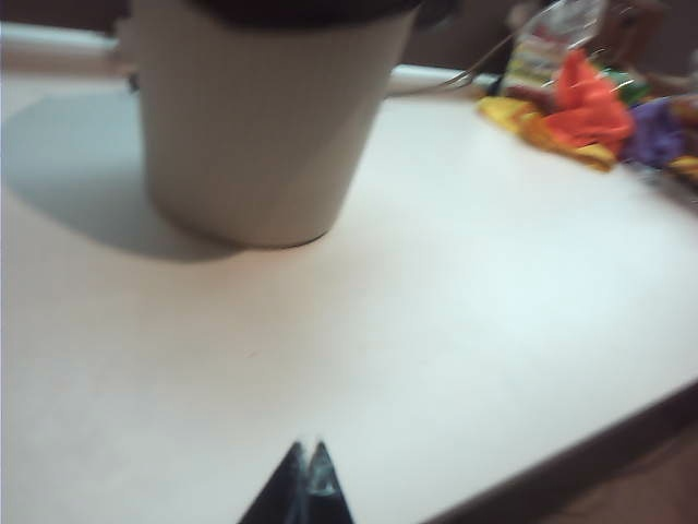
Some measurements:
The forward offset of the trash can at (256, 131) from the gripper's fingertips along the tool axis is 293 mm.
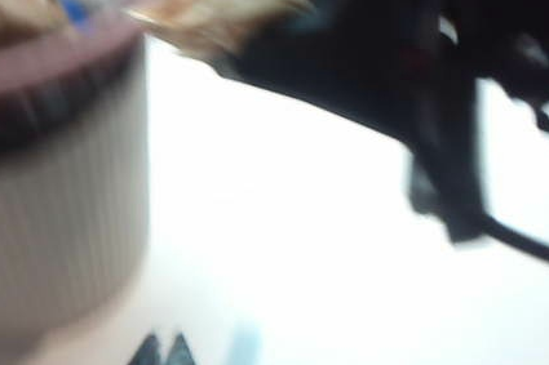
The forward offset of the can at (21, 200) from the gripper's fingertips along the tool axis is 210 mm.
